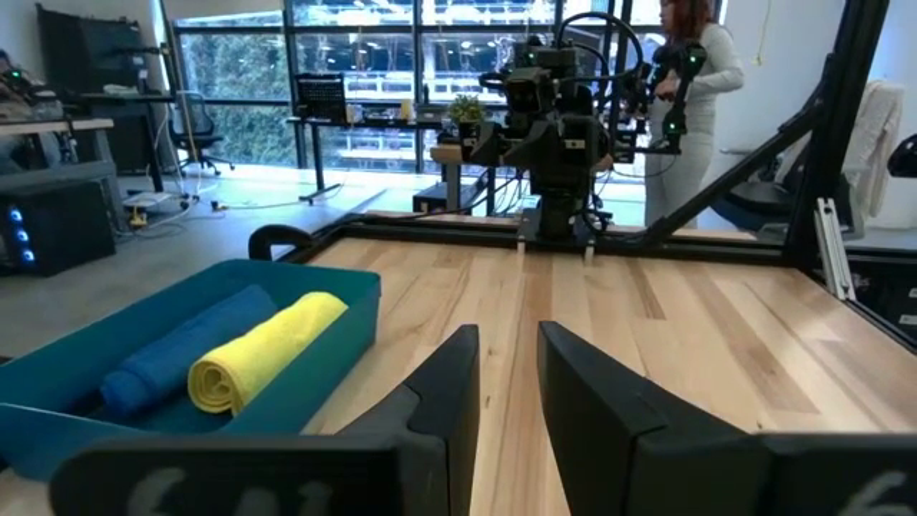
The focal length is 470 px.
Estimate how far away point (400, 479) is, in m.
0.04
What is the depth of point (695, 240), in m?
0.78
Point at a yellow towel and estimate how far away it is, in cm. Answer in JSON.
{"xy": [234, 371], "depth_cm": 33.5}
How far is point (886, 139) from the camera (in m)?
1.98
